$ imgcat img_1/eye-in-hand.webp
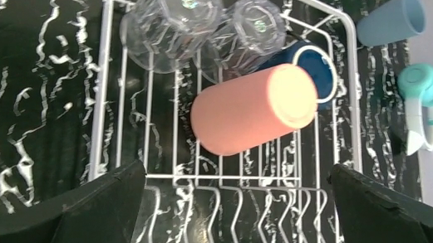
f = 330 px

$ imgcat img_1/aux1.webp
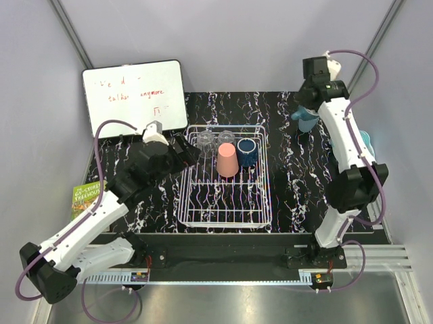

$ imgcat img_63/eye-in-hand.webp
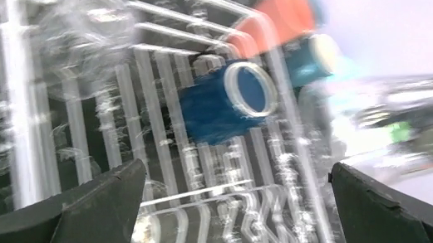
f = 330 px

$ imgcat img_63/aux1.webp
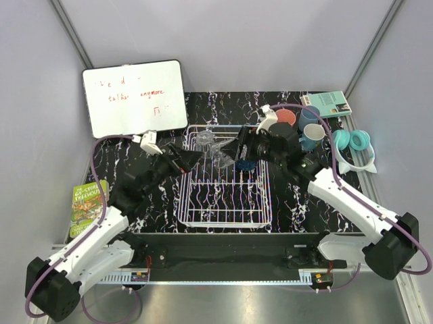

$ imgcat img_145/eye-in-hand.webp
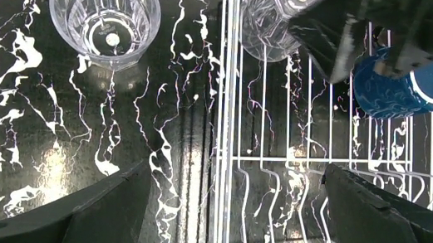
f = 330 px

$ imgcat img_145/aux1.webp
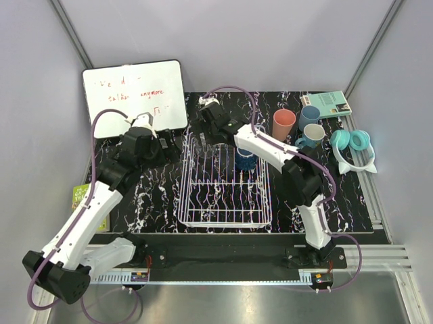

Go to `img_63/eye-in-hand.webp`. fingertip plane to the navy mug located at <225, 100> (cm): 18
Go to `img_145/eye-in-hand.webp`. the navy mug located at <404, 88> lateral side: right
